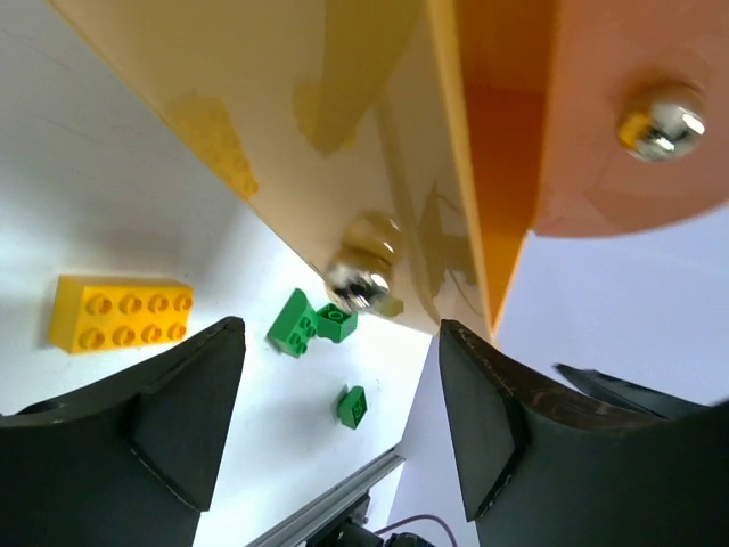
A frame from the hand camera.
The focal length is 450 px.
[request] Suppose the right side of the image were blacked out. Would the yellow-orange brick @ [99, 312] be hidden?
[reply] No.
[request] In the camera's view, should the gripper head left or right to get from the small green brick @ [292, 329] to the yellow-orange brick @ [99, 312]?
[reply] Left.
[request] First claim: the yellow-orange brick @ [99, 312] is closer to the camera than the small green brick @ [292, 329]. Second claim: the small green brick @ [292, 329] is closer to the camera than the yellow-orange brick @ [99, 312]. Which should be accepted, the second claim or the first claim?
[reply] The first claim.
[request] If a cord tied at the lens exactly reached the small green brick @ [292, 329], would it be too short for the yellow-orange brick @ [99, 312]?
[reply] No.
